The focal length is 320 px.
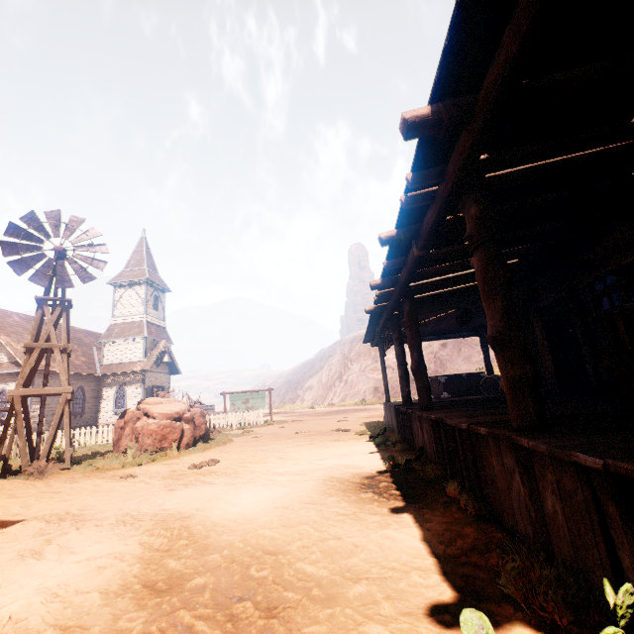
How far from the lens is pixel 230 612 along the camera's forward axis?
229cm

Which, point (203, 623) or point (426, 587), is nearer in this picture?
point (203, 623)

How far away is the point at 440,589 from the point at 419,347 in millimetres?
5079

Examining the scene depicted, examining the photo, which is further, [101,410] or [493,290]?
[101,410]

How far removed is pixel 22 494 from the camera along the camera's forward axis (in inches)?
253

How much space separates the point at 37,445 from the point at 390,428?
1125 centimetres

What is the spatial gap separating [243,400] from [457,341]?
36941mm

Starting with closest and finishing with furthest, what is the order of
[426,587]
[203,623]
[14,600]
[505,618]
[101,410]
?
1. [505,618]
2. [203,623]
3. [426,587]
4. [14,600]
5. [101,410]

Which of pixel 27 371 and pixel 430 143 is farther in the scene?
pixel 27 371

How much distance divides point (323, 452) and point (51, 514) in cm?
566

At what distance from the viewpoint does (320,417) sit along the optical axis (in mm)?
22781

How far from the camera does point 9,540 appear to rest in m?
4.15

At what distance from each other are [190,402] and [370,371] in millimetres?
31767

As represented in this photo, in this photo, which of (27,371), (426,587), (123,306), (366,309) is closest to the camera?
(426,587)

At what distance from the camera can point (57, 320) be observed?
10906 mm

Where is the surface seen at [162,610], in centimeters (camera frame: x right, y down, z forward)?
(-116, 222, 239)

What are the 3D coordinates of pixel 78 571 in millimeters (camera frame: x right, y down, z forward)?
(-2362, 2519, 3143)

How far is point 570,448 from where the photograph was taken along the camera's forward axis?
2.11 m

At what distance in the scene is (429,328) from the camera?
13234 millimetres

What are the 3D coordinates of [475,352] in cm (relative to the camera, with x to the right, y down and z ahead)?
(2206, 491, 4425)

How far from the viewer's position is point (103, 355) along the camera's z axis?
27.9m

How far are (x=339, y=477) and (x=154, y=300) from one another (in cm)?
2985

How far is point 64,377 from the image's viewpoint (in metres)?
9.84
